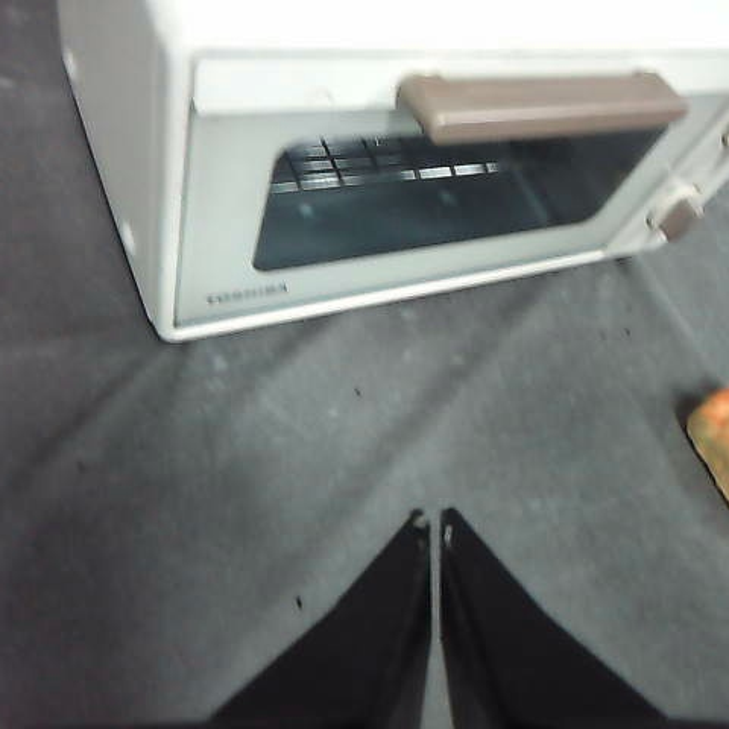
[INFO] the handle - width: 0.026 metres
